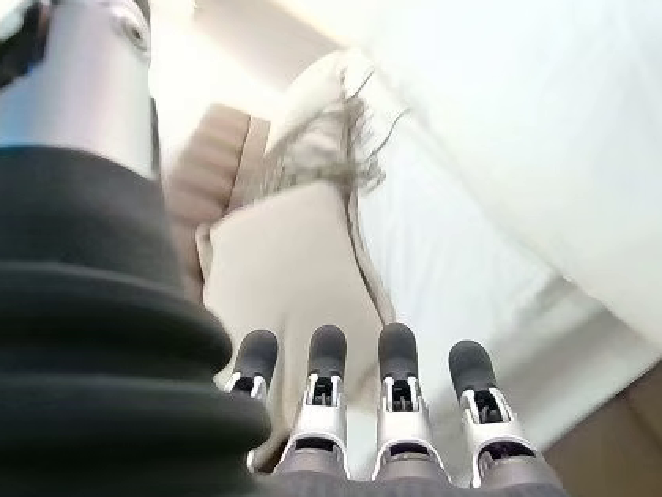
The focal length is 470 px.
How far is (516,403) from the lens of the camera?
567 mm

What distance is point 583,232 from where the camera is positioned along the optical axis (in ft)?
1.436

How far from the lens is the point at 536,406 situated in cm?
56.3

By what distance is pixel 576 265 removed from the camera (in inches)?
17.39

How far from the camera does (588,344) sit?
1.679ft

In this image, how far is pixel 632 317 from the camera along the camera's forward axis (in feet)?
1.283

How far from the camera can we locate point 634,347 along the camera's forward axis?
50.1cm

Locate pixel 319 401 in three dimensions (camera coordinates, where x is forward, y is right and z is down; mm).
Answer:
(141, -4, 48)

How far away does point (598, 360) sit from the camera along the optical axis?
1.698ft

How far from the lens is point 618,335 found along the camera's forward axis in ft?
1.639
